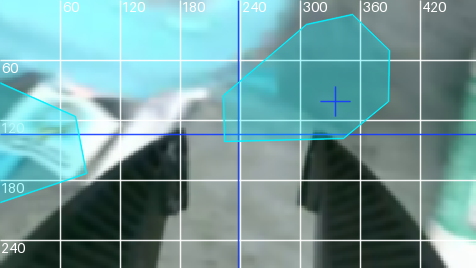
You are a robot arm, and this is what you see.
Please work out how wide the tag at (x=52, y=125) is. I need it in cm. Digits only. 2.9
